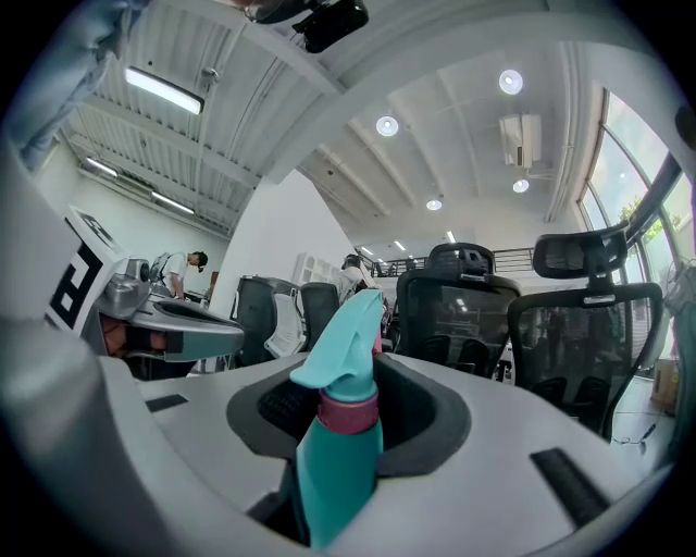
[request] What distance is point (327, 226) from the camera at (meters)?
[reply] 3.835
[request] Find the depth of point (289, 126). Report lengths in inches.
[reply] 54.0
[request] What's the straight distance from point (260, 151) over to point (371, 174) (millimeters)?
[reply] 4306
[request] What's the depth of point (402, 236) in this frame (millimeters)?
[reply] 6095
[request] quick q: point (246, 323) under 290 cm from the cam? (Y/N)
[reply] Y
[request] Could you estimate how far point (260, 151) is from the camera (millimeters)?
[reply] 1727
